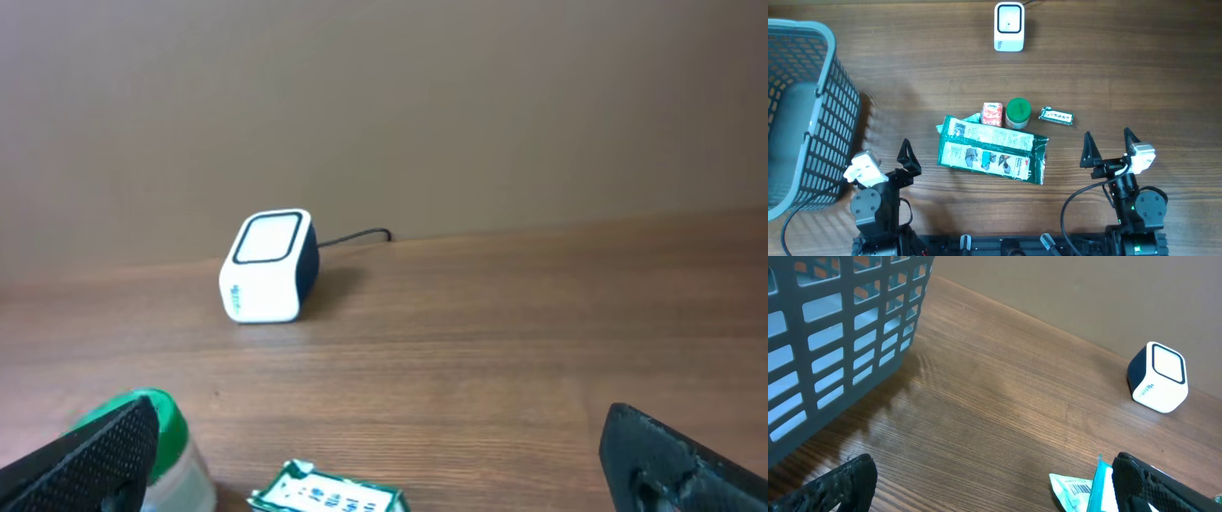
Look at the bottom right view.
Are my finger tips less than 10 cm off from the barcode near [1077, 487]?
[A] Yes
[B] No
[B] No
